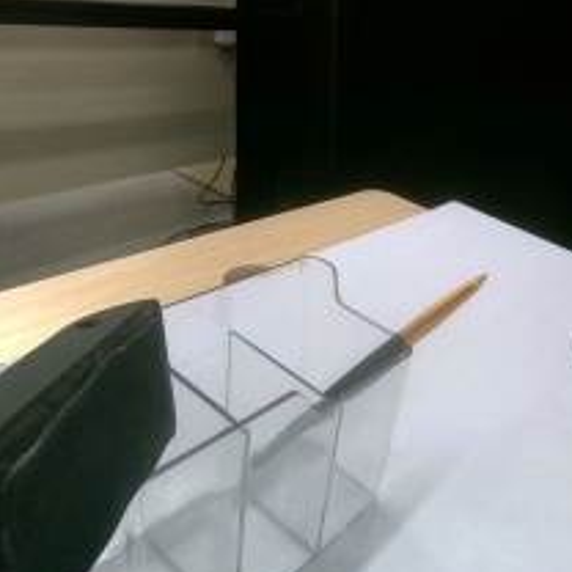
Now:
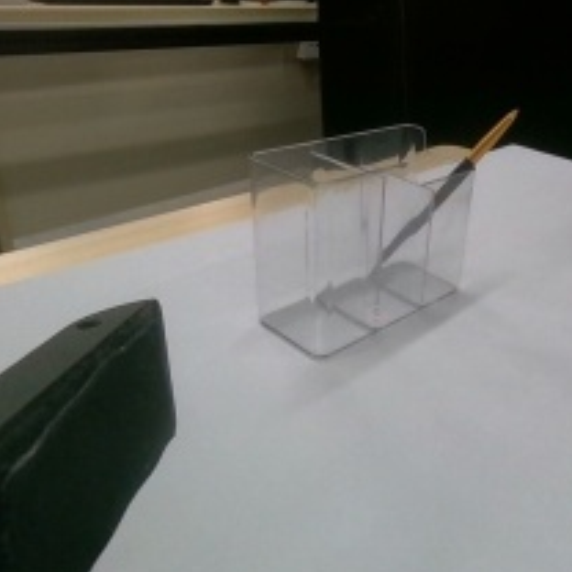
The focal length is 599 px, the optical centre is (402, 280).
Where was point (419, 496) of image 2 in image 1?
out of view
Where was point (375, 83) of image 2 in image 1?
[299, 83]
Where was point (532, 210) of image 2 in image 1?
[478, 320]
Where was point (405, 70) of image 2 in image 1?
[334, 71]
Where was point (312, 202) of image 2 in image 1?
hidden
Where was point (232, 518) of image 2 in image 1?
out of view
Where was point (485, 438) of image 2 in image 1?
out of view
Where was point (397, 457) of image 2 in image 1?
out of view
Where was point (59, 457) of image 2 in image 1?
on the gripper
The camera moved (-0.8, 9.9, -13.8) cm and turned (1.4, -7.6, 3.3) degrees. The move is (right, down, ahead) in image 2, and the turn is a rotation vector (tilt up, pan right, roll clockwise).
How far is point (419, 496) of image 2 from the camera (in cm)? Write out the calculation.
In image 1: out of view, so can't triangulate
Depth by eye ≈ 24.4 cm
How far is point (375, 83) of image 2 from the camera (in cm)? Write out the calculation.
In image 1: (299, 83)
Lens distortion: small
Without the rotation = (299, 83) rotated by (-1.4, 7.6, -3.3) degrees = (369, 106)
Shift in y = 106 − 83 = 23 px
Pixels from centre = 106 − 280 = -174 px
Depth = (focal length × move down − pixels from centre × move ahead) / shift = (599 × 9.9 − (-174) × (-13.8)) / 23 = (5930.1 − 2401.2) / 23 = 3528.9 / 23 = 153.4 cm
